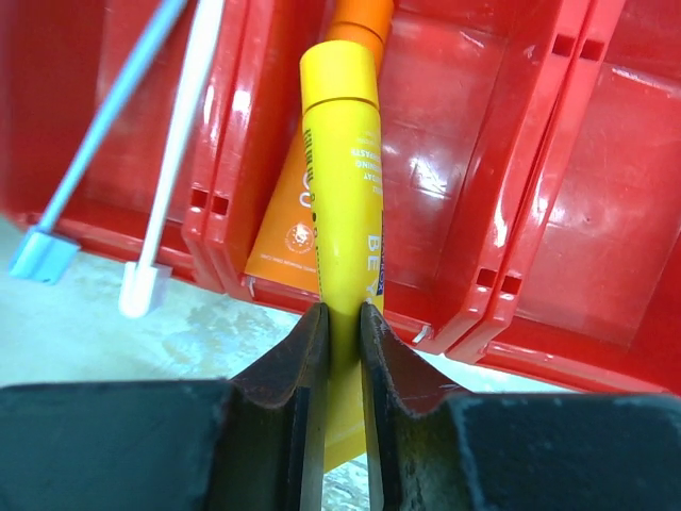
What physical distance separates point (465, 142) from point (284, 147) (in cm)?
9.8

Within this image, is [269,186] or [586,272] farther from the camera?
[586,272]

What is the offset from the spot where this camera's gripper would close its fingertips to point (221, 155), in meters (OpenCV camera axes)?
(-0.049, -0.060, 0.017)

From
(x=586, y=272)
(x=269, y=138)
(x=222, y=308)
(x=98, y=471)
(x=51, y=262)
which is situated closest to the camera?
(x=98, y=471)

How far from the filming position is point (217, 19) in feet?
0.708

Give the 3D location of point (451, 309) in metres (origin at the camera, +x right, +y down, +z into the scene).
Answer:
(0.046, 0.021, 0.187)

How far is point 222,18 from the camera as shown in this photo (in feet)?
0.514

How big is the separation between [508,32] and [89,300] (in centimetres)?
29.5

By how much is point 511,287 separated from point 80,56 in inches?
10.14

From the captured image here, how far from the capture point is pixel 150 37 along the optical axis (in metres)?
0.215

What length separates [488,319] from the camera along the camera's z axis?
0.561 feet

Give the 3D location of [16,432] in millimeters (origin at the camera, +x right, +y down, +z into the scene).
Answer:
(-26, 13, 32)

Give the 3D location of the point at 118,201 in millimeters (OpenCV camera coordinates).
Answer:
(-141, -37, 254)

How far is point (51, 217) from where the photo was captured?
0.212 m

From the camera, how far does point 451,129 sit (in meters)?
0.227

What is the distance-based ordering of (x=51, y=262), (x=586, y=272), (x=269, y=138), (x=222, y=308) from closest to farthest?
(x=269, y=138), (x=51, y=262), (x=586, y=272), (x=222, y=308)

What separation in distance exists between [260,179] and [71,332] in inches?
7.60

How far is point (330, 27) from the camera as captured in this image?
197 mm

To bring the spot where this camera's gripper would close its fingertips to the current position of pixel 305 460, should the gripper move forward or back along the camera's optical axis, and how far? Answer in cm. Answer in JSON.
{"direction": "back", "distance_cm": 8.1}

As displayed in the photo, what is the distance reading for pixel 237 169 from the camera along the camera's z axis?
0.168m

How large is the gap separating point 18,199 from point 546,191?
0.823 ft

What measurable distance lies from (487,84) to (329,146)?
123mm

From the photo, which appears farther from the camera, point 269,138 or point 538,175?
point 269,138

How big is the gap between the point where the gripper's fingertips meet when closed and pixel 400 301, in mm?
80

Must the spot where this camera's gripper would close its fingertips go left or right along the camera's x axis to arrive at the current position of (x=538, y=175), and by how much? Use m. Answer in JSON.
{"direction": "right", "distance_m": 0.072}

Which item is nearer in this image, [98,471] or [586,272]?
[98,471]

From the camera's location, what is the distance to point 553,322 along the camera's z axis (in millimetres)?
242
